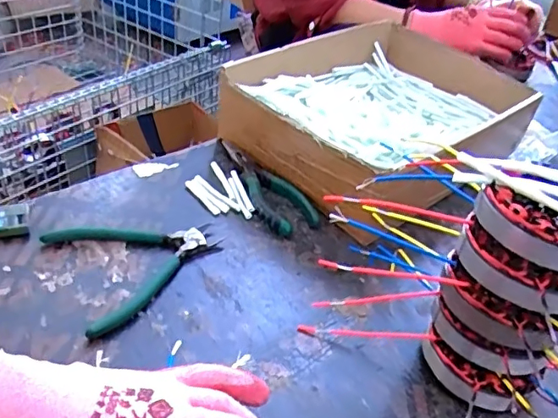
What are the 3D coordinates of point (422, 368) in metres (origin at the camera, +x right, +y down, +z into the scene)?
(0.110, 0.123, 0.424)

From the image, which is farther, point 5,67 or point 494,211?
point 5,67

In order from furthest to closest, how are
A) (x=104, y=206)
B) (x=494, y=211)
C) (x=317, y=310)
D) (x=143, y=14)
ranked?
(x=143, y=14), (x=104, y=206), (x=317, y=310), (x=494, y=211)

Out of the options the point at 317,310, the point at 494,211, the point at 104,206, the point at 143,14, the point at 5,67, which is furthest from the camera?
the point at 5,67

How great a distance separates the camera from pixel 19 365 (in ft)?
0.94

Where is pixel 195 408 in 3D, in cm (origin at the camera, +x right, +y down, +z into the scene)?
(-4.6, 10.9, 30.0)

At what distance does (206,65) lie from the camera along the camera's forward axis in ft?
4.26

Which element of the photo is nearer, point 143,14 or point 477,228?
point 477,228

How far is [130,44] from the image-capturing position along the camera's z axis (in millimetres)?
1514

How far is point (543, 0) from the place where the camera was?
1273 mm

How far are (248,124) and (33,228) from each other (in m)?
0.24

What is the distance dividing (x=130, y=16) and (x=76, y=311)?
51.61 inches

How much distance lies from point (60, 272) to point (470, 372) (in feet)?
1.07

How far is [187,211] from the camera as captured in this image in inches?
20.81

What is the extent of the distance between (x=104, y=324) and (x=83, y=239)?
0.330ft

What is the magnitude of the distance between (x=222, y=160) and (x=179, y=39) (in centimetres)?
100.8

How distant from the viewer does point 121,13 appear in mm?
1592

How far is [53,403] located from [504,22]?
31.74 inches

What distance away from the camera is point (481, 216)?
34.9 centimetres

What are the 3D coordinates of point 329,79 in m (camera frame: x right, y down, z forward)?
(0.065, -0.166, 0.693)

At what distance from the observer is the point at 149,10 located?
4.769ft

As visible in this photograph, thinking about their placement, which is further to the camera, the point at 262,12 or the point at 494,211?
the point at 262,12

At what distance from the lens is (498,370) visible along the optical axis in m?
0.37
